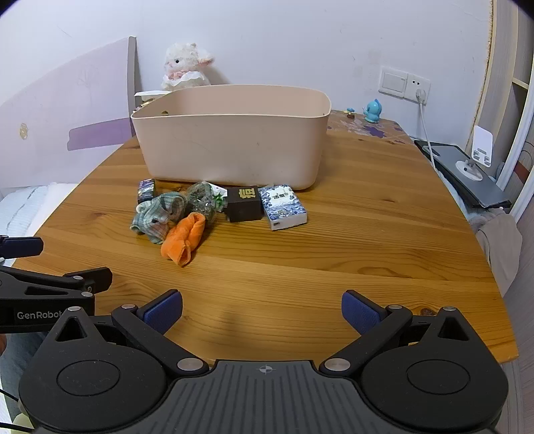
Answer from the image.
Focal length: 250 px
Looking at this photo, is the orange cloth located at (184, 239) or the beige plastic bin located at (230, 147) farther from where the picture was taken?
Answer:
beige plastic bin
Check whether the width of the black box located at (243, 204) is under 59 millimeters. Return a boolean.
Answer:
true
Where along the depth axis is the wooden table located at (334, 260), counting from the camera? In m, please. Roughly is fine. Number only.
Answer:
0.27
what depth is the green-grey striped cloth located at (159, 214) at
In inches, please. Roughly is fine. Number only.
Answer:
10
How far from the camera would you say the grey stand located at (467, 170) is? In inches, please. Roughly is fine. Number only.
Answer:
21
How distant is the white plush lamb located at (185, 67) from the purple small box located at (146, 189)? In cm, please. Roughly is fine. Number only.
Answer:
46
